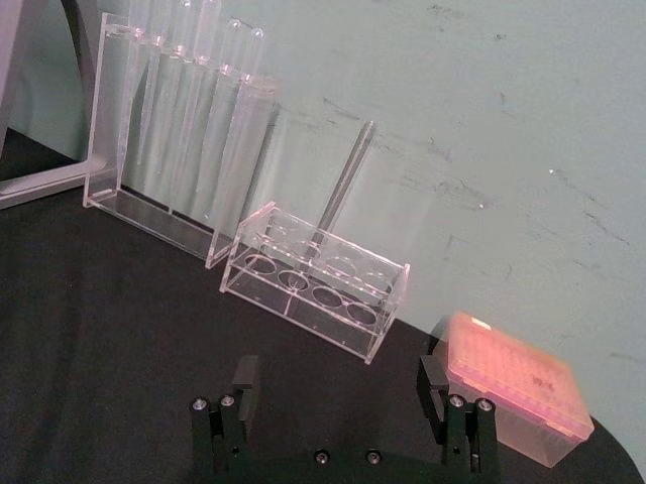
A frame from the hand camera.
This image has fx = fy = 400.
the depth at point [504, 158] (inches)? Tell me briefly. Answer: 13.7 in from the camera.
When you look at this photo, can you tell me which of the two, point [34, 261] or point [417, 296], is positioned farther away from the camera that took it? Answer in a sentence. Answer: Point [417, 296] is the farther one.
Which has the larger distance to the camera, point [49, 49] or point [606, 118]? Tell me briefly. Answer: point [49, 49]
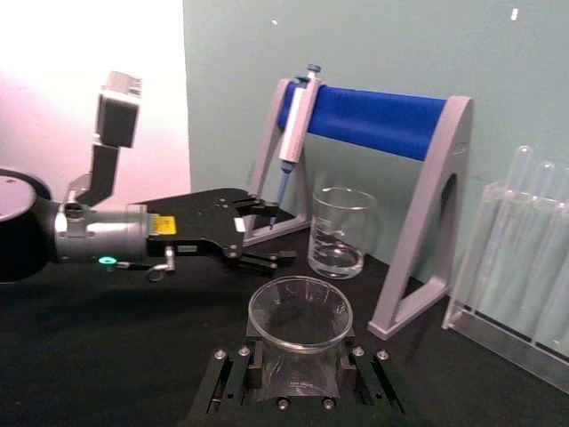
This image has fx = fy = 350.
the depth at point [230, 329] (inches)? Tell me briefly. Answer: 15.9 in from the camera.
When you look at this photo, can you tell me which of the two, point [184, 172] or point [115, 106], is positioned farther away from the camera that took it? Answer in a sentence. Answer: Point [184, 172] is the farther one.
Which has the larger distance to the camera, point [297, 35] or point [532, 328]? Tell me briefly. Answer: point [297, 35]
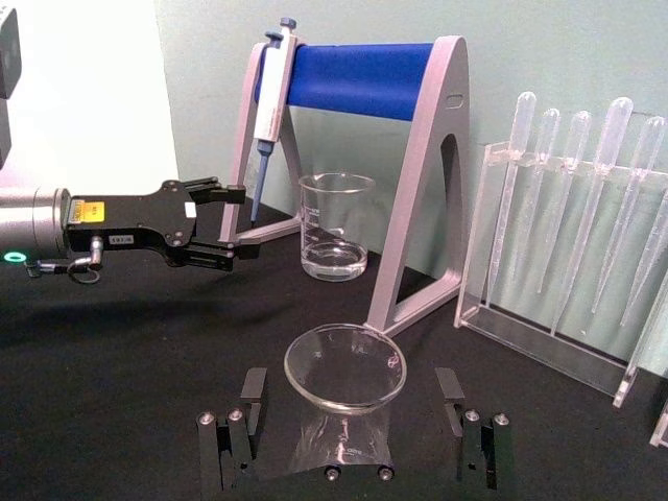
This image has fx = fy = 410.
the depth at point [217, 330] (inches)? Tell me briefly. Answer: 16.1 in from the camera.
When you look at this photo, can you tell me which of the two, point [116, 460] or point [530, 31], is positioned farther away from the camera that took it? Answer in a sentence. Answer: Point [530, 31] is the farther one.
Which has the larger distance to the camera, point [272, 420] or point [105, 165]? Tell me briefly. Answer: point [105, 165]
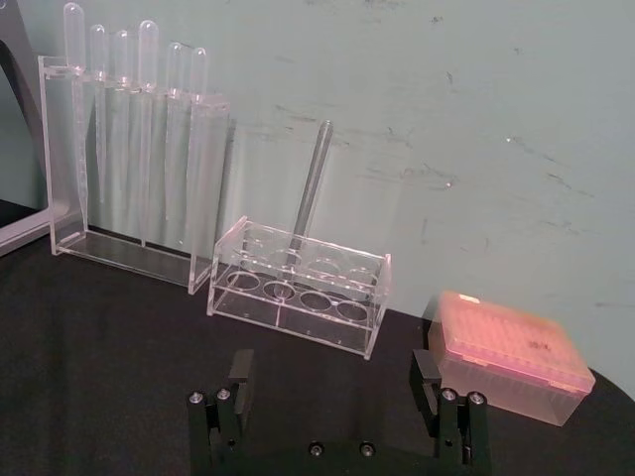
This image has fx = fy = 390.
the depth at point [68, 416] (inches)? Tell me briefly. Answer: 9.5 in from the camera.
When you look at this photo, can you tell me which of the two, point [117, 254] or point [97, 316], is positioned farther away from the camera that took it? Answer in a sentence. Answer: Point [117, 254] is the farther one.
Which has the larger distance to the camera, point [521, 235] or point [75, 381]? Tell me briefly. Answer: point [521, 235]
